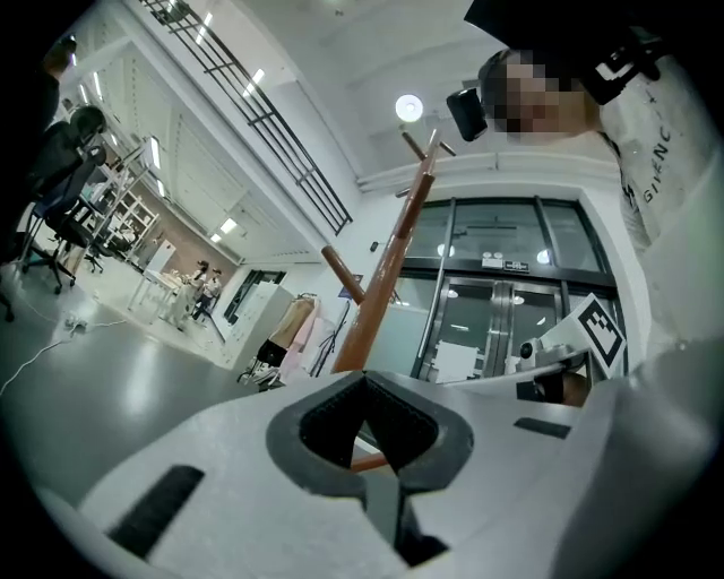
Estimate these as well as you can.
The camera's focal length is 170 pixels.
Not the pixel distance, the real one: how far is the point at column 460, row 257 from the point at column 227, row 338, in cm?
482.5 centimetres
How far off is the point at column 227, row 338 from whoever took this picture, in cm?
300.2 centimetres
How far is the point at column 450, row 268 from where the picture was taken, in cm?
243.4 centimetres
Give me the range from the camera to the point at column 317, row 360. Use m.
1.624 metres
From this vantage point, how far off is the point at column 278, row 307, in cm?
304.2 centimetres
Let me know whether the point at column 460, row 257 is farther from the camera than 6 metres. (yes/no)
no
